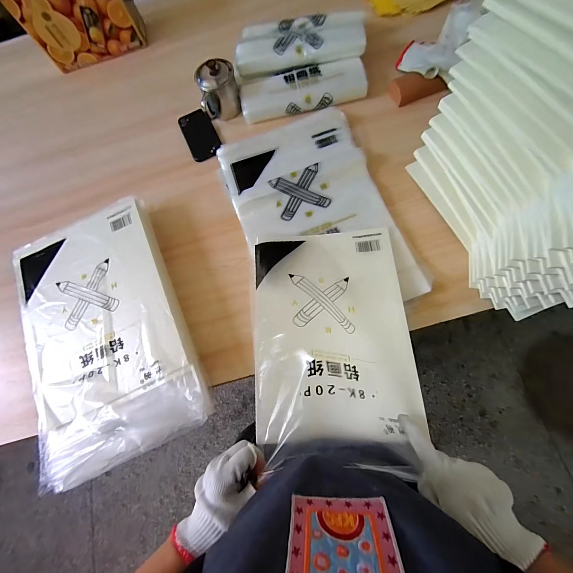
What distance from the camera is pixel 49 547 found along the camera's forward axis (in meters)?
1.132

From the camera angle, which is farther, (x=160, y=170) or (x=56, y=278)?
(x=160, y=170)

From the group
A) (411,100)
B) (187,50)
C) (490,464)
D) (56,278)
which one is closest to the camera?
(56,278)

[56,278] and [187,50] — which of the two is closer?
[56,278]

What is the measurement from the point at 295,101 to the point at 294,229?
31.7 centimetres

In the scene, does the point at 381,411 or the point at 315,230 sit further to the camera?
the point at 315,230

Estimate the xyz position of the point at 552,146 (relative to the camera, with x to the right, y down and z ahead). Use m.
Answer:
(0.306, -0.160, 0.317)

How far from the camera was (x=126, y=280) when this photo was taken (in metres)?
0.530

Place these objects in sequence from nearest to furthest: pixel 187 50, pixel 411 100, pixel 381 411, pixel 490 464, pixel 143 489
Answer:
pixel 381 411 → pixel 411 100 → pixel 187 50 → pixel 490 464 → pixel 143 489

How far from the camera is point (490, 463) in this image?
105.7 centimetres

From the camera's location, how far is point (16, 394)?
0.565 meters

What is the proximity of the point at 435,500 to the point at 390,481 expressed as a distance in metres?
0.102

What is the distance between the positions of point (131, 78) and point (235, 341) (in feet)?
2.352

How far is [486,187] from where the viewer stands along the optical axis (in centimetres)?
44.1

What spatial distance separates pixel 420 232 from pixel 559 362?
1118mm

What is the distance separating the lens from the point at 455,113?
44.6 cm

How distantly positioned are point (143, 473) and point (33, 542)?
46.6 centimetres

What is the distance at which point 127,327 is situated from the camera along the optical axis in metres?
0.499

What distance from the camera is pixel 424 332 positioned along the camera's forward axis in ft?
4.036

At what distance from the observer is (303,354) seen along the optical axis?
39.7 cm

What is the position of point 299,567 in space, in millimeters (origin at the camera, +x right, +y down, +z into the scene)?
(9, 195, 192)

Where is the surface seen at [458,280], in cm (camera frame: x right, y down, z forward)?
(32.6, -1.2, 52.4)

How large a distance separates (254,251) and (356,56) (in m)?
0.509
